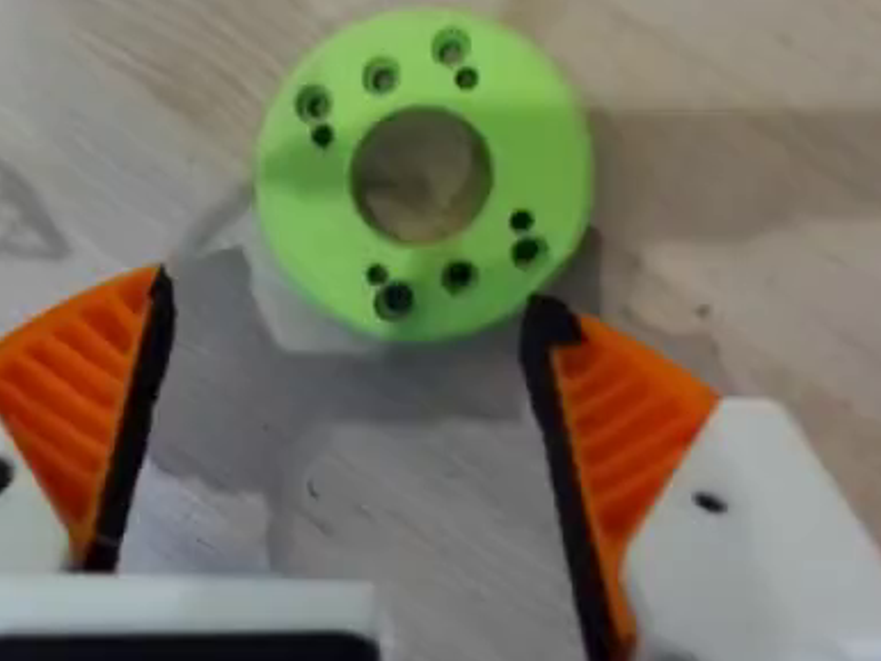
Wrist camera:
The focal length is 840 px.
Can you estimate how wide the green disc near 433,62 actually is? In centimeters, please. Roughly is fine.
About 9 centimeters across.

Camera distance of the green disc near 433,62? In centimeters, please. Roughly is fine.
21 centimeters.

